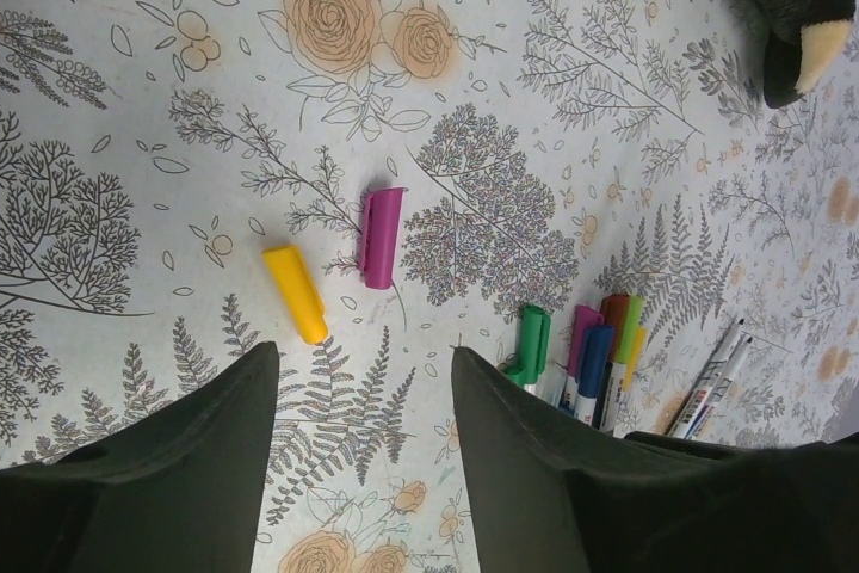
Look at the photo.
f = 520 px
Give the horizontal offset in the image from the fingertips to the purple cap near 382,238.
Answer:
right 0.5 cm
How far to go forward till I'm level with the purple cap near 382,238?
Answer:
6.8 cm
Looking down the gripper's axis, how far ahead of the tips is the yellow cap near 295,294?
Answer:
4.2 cm
